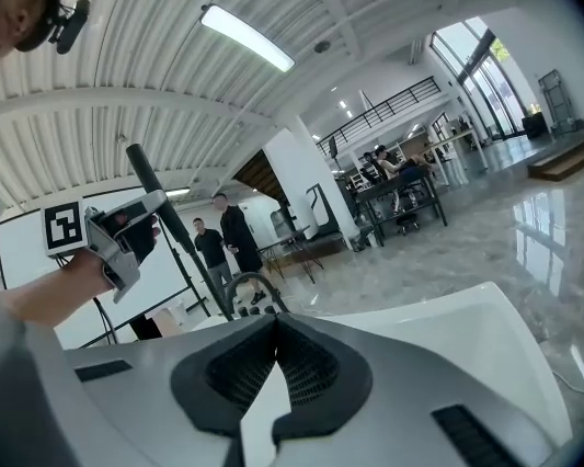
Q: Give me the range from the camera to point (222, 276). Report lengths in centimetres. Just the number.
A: 278.6
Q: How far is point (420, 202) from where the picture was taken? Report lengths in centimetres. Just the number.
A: 205.1
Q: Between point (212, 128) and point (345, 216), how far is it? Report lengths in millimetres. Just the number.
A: 2741
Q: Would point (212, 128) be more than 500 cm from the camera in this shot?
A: nope
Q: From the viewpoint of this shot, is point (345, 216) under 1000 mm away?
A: nope
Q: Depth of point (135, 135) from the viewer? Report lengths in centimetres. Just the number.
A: 146.0
